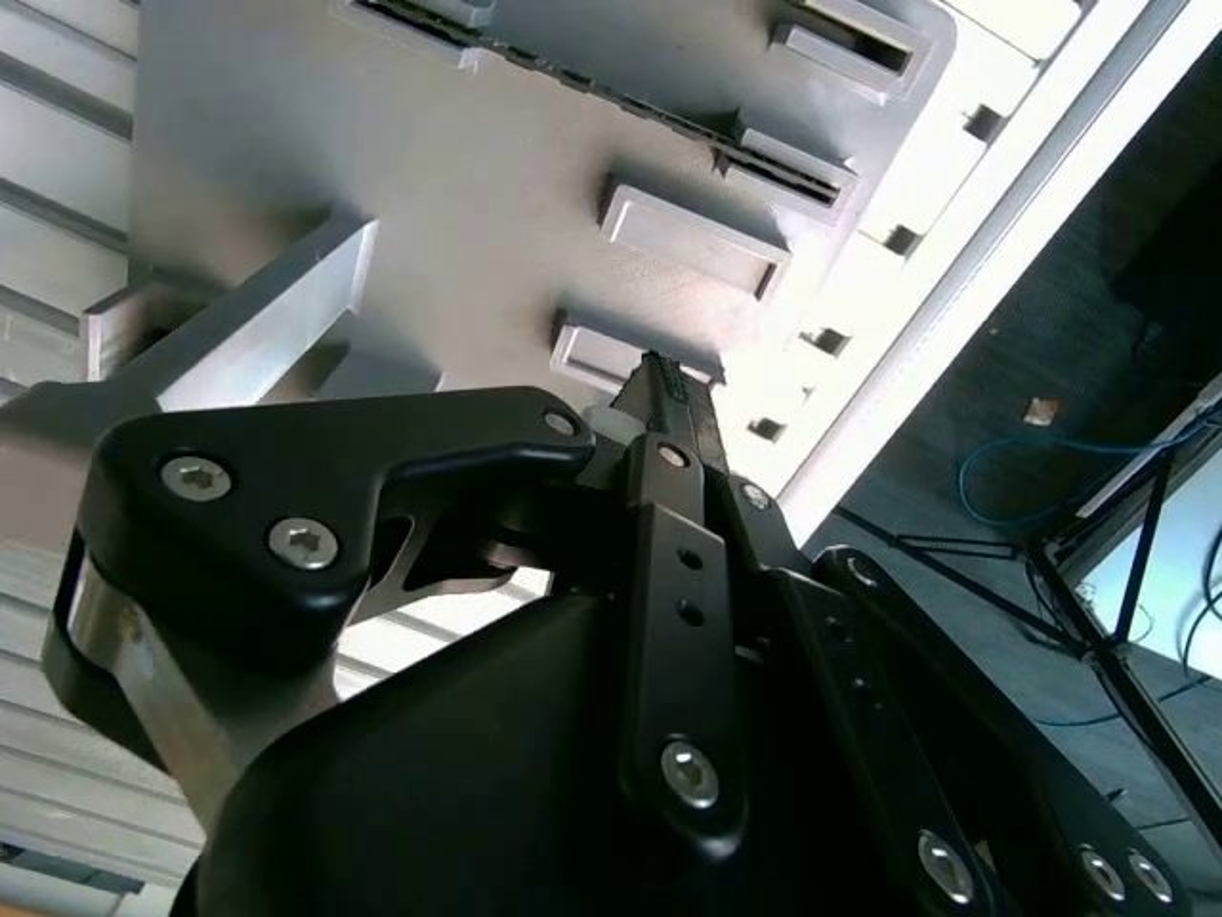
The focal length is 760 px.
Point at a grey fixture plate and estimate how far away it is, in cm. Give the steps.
Location: (287, 109)
Endpoints: (134, 203), (863, 203)
Apparent size = 863 − 134 = 729 px
Real size ≈ 23.2 cm
Distance = focal length × real size / apparent size = 760 × 23.2 / 729 = 24.2 cm
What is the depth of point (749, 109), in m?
0.218
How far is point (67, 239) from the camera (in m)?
0.255
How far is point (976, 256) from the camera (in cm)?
24.4
